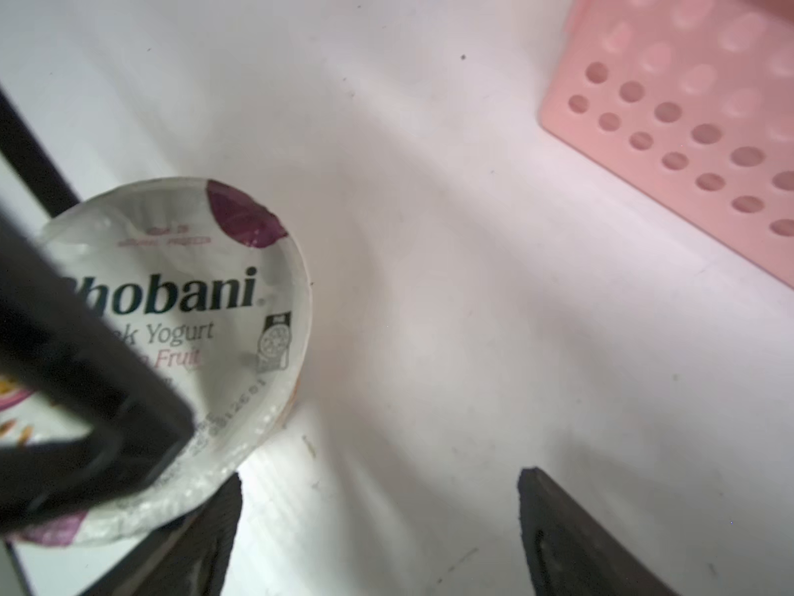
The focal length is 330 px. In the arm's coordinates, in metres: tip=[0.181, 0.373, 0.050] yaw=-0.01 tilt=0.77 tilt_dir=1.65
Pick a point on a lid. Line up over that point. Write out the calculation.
Lid: at (211, 288)
Where the gripper would land: (377, 464)
Gap right in the image ≈ -0.046 m
Gap up in the image ≈ 0.051 m
Image right, in the arm's axes = (cos(yaw), sin(yaw)) = (cos(-0.01), sin(-0.01)) = (1.000, -0.010)
Image up, in the arm's axes = (-sin(yaw), cos(yaw)) = (0.010, 1.000)
Move = gap right × image right + gap up × image up = -0.046 × (1.000, -0.010) + 0.051 × (0.010, 1.000) = (-0.045, 0.051) m
Goal = tip + move = (0.181, 0.373) + (-0.045, 0.051) = (0.136, 0.424) m
Length of the move = √((-0.045)² + 0.051²) = 0.068 m
Lined up before moving (within 0.02 m)? 0.068 ≥ 0.02, so no
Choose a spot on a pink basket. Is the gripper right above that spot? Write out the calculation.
Pink basket: at (717, 103)
Where the gripper would land: (377, 464)
Gap right in the image ≈ 0.119 m
Gap up in the image ≈ 0.113 m
Image right, in the arm's axes = (cos(yaw), sin(yaw)) = (cos(-0.01), sin(-0.01)) = (1.000, -0.010)
Image up, in the arm's axes = (-sin(yaw), cos(yaw)) = (0.010, 1.000)
Move = gap right × image right + gap up × image up = 0.119 × (1.000, -0.010) + 0.113 × (0.010, 1.000) = (0.120, 0.112) m
Goal = tip + move = (0.181, 0.373) + (0.120, 0.112) = (0.301, 0.485) m
Length of the move = √(0.120² + 0.112²) = 0.164 m
Lined up (within 0.02 m)? 0.164 ≥ 0.02, so no
